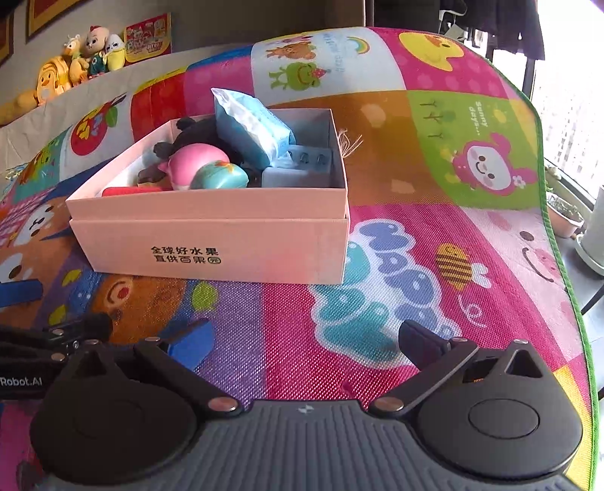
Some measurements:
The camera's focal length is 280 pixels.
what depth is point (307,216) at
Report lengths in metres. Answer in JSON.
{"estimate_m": 0.149}
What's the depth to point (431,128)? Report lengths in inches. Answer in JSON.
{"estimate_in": 12.5}
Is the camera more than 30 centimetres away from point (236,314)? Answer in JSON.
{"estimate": false}
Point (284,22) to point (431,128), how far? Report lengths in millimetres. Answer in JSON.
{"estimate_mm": 952}
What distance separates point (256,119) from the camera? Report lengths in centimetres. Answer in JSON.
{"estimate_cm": 19.2}
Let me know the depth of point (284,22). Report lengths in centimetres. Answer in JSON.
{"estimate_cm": 83.8}
